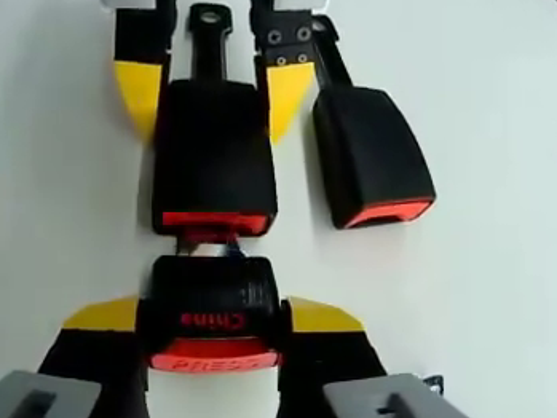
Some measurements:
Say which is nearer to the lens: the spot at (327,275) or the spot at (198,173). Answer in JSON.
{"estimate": "spot at (198,173)"}
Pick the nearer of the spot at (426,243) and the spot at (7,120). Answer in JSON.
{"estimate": "spot at (7,120)"}
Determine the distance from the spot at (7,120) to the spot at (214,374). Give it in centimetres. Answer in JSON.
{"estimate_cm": 17.5}
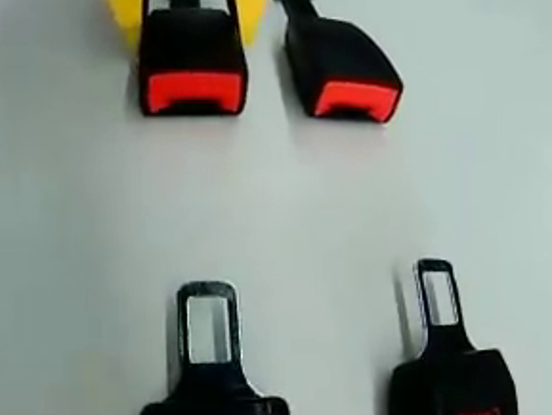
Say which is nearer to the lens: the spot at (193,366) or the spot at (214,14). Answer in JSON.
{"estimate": "spot at (193,366)"}
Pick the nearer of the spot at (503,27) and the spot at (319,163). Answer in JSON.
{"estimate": "spot at (319,163)"}
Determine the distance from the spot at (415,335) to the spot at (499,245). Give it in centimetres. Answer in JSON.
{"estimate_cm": 9.0}
